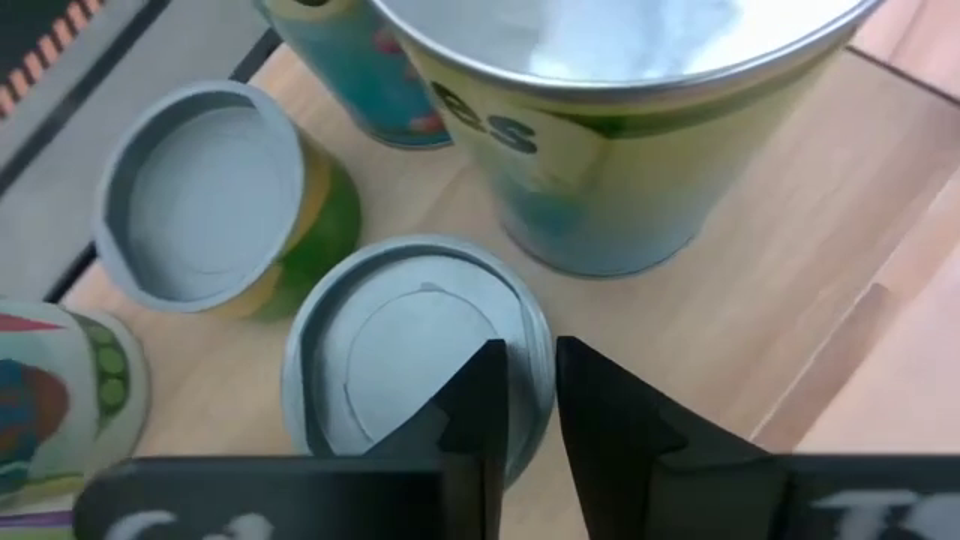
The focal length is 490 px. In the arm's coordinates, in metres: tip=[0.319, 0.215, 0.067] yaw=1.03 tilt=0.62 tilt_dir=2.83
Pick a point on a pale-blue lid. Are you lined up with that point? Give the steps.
Pale-blue lid: at (417, 360)
Where the gripper would land if it went straight down: (529, 359)
Gap right in the picture ≈ -0.026 m
Gap up in the picture ≈ 0.000 m
Picture right, in the arm's axes = (cos(yaw), sin(yaw)) = (cos(1.03), sin(1.03)) = (0.515, 0.857)
Picture up, in the arm's axes = (-sin(yaw), cos(yaw)) = (-0.857, 0.515)
Move = gap right * picture right + gap up * picture up = -0.026 * (0.515, 0.857) + 0.000 * (-0.857, 0.515) = (-0.013, -0.022) m
Target = tip + move = (0.319, 0.215) + (-0.013, -0.022) = (0.306, 0.193) m
Length of the move = sqrt((-0.013)^2 + (-0.022)^2) = 0.026 m
Lined up (within 0.02 m)? 0.026 >= 0.02, so no
